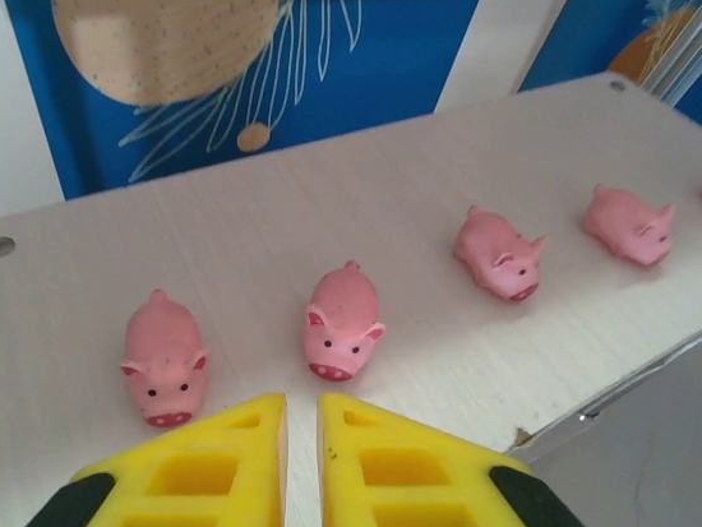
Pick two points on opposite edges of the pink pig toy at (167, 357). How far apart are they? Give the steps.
Actual span ≈ 2.9 cm
Opposite edges: (124, 373), (201, 345)
Span in the image = √((201 - 124)² + (373 - 345)²) = 82 px
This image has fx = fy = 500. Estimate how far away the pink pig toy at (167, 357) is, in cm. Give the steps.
Distance = focal length × actual span / span in the image = 500 × 2.9 / 82 = 17.7 cm
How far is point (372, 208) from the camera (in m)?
0.282
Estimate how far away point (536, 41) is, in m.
0.577
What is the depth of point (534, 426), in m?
0.209
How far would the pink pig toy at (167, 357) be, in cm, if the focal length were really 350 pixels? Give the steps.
Distance = focal length × actual span / span in the image = 350 × 2.9 / 82 = 12.4 cm
